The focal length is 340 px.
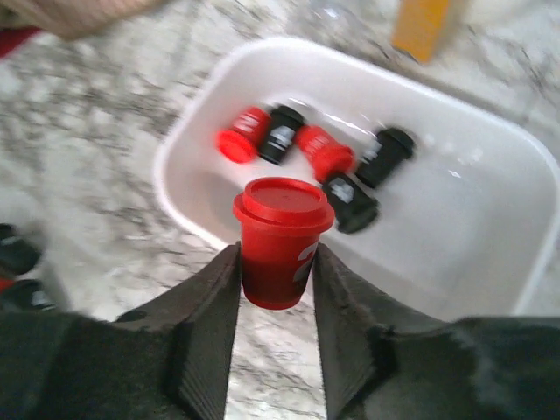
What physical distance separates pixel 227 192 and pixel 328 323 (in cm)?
20.7

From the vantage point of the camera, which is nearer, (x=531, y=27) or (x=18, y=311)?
(x=18, y=311)

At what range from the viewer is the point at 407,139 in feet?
0.829

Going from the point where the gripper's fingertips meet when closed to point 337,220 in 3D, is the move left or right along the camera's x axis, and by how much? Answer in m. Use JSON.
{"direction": "right", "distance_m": 0.046}

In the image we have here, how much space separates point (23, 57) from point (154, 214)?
0.838 ft

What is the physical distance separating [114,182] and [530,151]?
325mm

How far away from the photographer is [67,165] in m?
0.325

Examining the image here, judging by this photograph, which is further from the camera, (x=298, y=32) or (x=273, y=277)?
(x=298, y=32)

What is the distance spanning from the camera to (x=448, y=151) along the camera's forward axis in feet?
0.855

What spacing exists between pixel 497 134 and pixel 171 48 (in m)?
0.309

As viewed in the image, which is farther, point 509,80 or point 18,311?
point 509,80

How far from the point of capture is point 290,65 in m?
0.272

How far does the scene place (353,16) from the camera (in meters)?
0.335

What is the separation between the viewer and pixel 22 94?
0.358 m

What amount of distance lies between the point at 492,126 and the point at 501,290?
104 mm

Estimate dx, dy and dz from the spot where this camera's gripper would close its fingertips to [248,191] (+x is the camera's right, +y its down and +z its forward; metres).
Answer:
(-0.006, -0.025, -0.026)

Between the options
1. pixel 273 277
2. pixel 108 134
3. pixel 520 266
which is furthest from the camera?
pixel 108 134

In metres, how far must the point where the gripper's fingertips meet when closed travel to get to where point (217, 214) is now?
0.148

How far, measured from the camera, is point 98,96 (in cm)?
34.5

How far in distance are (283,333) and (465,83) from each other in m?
0.262

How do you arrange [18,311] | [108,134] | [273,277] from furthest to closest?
1. [108,134]
2. [18,311]
3. [273,277]

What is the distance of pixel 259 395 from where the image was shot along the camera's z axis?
0.809 ft

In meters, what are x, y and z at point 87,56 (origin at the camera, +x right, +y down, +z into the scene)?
(-0.208, -0.166, 0.363)

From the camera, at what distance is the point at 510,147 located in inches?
8.70

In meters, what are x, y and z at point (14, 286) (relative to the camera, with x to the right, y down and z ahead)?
(-0.206, 0.058, 0.262)

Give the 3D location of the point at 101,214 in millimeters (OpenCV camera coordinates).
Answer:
(-161, 3, 305)

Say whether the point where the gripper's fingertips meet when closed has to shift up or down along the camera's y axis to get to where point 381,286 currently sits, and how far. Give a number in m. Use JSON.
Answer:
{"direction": "down", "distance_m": 0.038}
